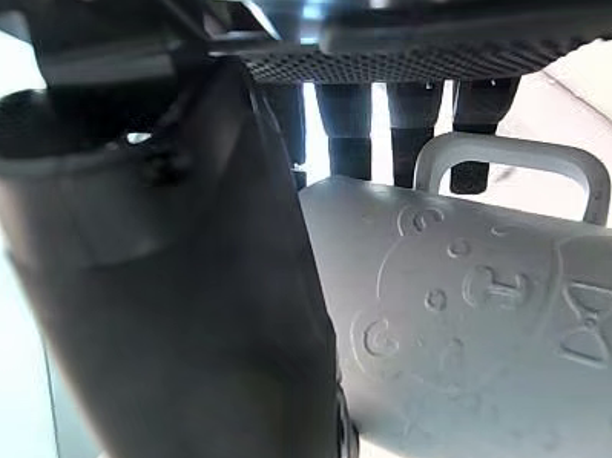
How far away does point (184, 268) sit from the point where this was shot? Approx. 5.4cm.
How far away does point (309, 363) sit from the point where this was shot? Approx. 6.6cm.
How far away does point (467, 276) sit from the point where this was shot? Approx. 8.7cm.
